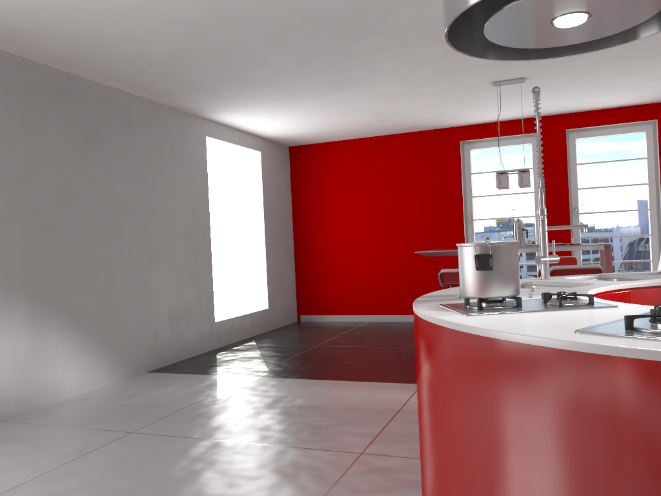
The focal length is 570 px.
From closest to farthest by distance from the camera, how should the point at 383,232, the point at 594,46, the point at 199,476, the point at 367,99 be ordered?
the point at 594,46
the point at 199,476
the point at 367,99
the point at 383,232

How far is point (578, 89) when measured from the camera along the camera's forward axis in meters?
5.97

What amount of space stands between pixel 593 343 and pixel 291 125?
625 cm

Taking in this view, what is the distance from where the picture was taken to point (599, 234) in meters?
7.12

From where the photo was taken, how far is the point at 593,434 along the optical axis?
1126 mm

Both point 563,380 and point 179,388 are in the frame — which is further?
point 179,388

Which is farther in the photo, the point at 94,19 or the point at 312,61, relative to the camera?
the point at 312,61

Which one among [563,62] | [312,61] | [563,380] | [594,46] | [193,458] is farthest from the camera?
[563,62]

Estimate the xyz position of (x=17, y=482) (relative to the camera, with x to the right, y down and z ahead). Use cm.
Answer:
(-156, 116, 284)

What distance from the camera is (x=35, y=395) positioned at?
4.20 metres

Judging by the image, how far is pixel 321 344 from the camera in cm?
640

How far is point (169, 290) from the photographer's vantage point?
18.8 ft

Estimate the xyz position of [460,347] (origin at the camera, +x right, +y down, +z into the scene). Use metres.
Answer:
(0.34, 0.26, 1.48)

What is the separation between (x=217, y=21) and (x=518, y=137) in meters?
4.88

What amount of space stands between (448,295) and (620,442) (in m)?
1.17

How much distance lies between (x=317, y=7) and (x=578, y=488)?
10.5 ft

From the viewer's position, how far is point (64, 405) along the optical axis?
169 inches

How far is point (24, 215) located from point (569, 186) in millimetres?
6112

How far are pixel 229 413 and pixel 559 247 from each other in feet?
10.3

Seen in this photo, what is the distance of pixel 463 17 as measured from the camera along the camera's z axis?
1.72 metres

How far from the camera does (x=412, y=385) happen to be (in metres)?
4.39

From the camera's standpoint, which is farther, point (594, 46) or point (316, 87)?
point (316, 87)

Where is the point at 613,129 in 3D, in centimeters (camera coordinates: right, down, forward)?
(348, -145, 703)
